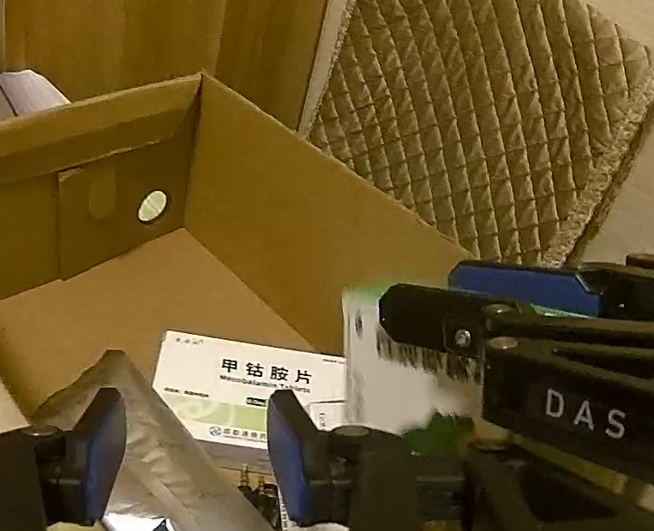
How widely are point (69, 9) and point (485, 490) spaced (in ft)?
2.176

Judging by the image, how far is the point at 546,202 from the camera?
2.268ft

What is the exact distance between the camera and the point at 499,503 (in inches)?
3.16

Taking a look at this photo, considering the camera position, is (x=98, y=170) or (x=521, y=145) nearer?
(x=98, y=170)

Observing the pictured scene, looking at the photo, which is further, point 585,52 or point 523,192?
point 523,192

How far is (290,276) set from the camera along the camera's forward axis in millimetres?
405

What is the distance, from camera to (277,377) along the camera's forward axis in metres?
0.352

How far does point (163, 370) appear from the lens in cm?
33.6

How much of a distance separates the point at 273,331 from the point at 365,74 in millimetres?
497

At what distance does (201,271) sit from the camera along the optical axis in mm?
440

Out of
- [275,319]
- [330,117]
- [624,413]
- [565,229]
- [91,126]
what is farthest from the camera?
[330,117]

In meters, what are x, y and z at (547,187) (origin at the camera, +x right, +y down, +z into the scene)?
(0.249, -0.085, 0.686)

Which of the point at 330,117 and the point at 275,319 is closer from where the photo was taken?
the point at 275,319

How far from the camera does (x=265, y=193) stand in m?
0.392

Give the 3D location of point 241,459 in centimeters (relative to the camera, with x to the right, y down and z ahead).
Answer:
(-4.2, 10.0, 31.9)

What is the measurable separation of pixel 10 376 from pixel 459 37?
61.4 centimetres

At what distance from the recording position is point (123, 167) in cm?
38.1

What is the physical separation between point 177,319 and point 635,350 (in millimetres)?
328

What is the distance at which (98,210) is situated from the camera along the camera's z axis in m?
0.382

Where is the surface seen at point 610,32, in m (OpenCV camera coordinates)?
(0.309, -0.236, 0.598)

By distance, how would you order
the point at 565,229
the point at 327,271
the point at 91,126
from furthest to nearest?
the point at 565,229, the point at 327,271, the point at 91,126

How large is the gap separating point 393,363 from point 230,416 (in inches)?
6.61

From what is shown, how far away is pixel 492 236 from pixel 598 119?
0.638 ft
